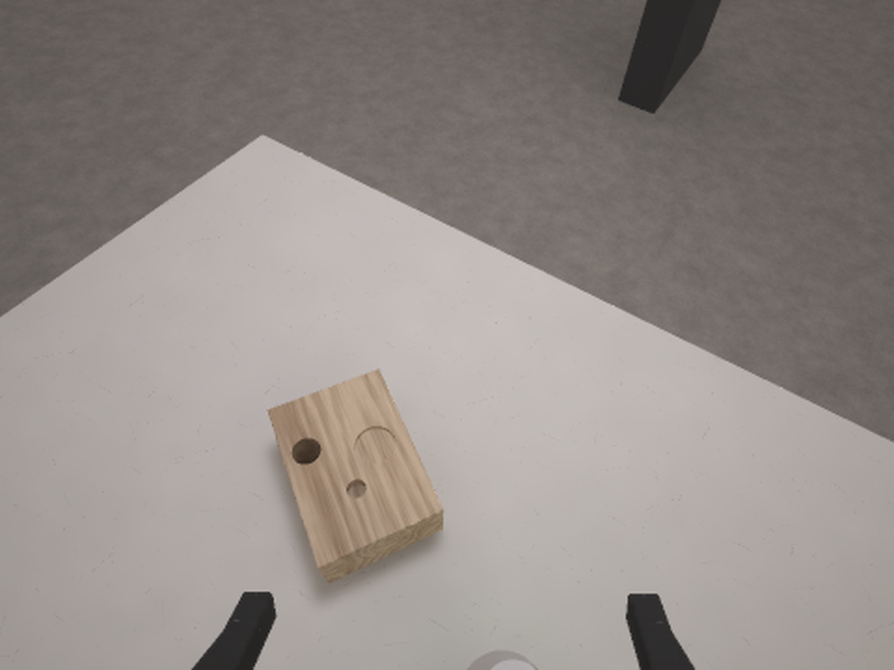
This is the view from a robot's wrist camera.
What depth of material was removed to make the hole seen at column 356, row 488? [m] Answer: 0.010
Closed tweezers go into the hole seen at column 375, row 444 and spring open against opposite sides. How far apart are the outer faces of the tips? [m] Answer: 0.029
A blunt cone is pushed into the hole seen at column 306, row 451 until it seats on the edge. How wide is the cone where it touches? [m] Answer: 0.020
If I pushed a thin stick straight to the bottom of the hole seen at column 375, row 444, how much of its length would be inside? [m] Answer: 0.005
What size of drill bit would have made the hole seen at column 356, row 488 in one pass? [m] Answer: 0.013
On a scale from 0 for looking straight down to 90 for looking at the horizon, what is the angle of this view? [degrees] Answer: 35
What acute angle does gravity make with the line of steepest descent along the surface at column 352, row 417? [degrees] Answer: 90
